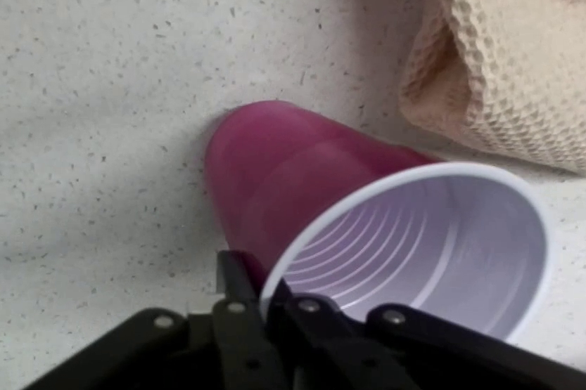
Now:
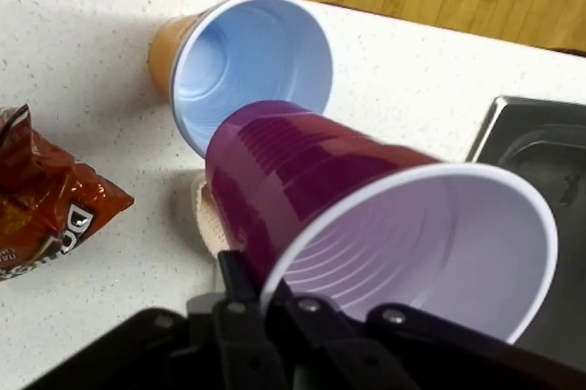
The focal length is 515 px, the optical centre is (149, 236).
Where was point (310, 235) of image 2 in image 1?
moved
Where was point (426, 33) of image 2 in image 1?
out of view
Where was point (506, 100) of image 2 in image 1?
out of view
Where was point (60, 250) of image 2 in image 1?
out of view
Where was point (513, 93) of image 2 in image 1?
out of view
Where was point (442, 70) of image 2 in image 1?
out of view
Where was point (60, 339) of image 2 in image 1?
[95, 97]
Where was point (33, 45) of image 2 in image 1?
out of view
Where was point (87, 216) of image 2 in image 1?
out of view
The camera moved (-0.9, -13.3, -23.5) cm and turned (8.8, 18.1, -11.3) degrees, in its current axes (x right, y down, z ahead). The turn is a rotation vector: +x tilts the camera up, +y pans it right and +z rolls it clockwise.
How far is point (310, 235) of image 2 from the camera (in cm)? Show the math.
Same point in image 1: it moved, so can't triangulate
Depth ≈ 13.3 cm
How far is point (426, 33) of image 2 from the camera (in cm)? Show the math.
Same point in image 1: out of view, so can't triangulate
Depth ≈ 41.6 cm
